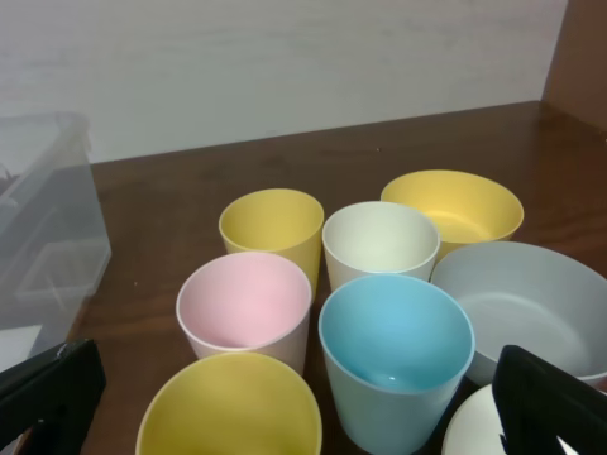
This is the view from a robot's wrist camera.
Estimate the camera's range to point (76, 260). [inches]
13.2
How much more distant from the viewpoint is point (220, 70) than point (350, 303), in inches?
12.2
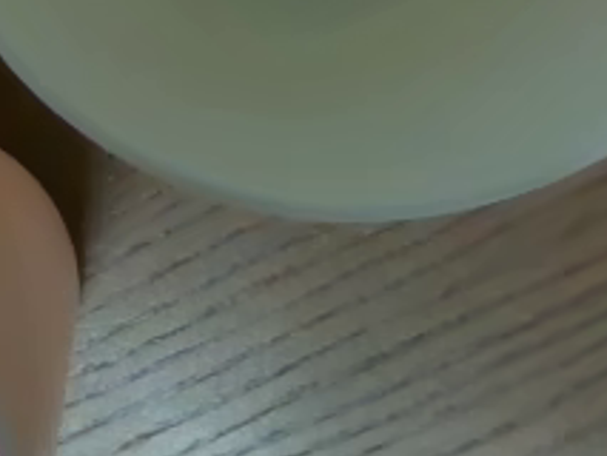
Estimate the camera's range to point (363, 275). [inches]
6.7
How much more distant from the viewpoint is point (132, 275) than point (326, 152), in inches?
3.2
